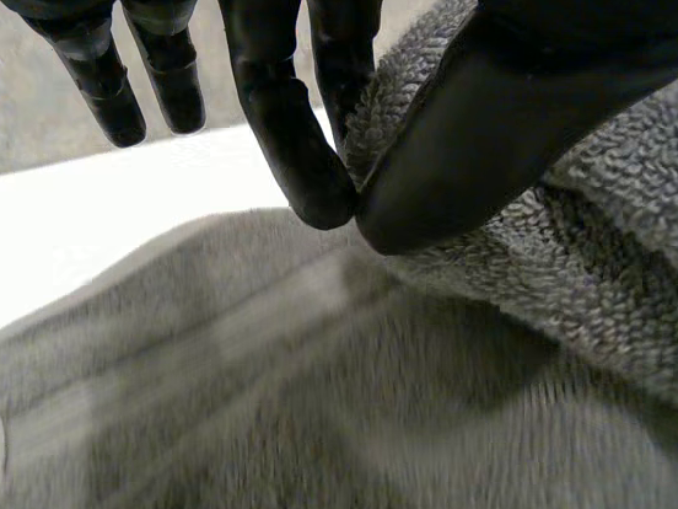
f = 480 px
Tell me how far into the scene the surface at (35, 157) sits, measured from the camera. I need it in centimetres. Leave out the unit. 59.3
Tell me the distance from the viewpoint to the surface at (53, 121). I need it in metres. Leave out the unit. 0.590
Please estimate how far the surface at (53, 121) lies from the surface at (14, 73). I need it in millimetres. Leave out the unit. 63
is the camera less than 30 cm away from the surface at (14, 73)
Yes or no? no
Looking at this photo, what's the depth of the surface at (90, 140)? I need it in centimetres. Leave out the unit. 61.5
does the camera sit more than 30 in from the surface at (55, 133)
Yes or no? no
